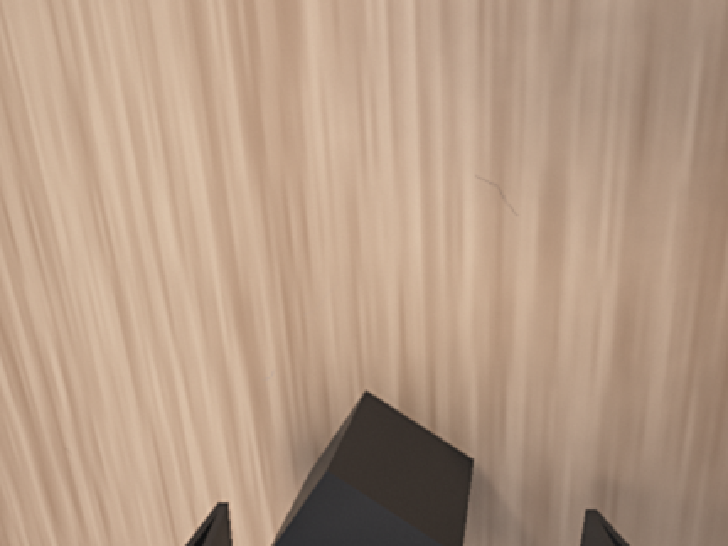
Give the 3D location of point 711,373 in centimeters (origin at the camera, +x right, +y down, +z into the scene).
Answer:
(7.8, 2.2, 13.0)

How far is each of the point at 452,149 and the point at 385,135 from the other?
1.5 cm

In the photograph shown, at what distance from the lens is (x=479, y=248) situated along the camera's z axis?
134 millimetres

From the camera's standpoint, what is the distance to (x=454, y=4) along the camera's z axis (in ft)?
0.39

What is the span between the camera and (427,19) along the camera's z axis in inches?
4.78

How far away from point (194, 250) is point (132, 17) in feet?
0.19

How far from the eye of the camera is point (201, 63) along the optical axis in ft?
0.45

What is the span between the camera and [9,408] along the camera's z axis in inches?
7.50

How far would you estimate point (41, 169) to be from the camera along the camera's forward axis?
0.516 feet

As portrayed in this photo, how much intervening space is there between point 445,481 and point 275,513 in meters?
0.06

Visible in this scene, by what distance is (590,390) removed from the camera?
0.14m

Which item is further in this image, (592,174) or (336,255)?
(336,255)

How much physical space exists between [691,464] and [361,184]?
0.10m

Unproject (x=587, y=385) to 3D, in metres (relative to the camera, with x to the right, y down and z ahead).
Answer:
(0.053, 0.027, 0.139)

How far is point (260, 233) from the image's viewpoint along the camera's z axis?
0.483ft
